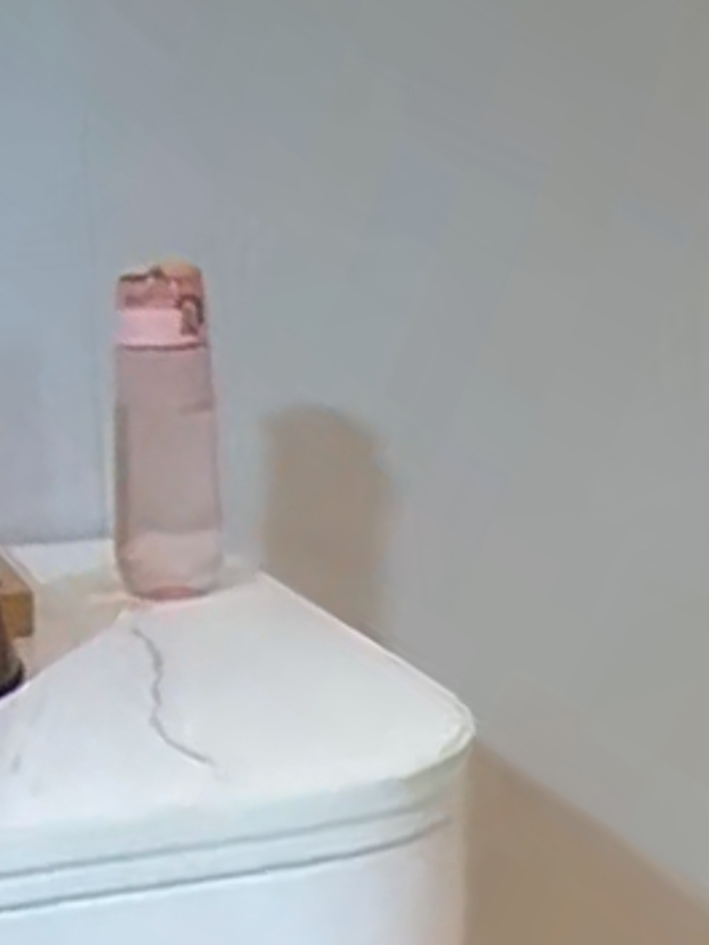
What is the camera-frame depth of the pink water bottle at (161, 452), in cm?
107.3
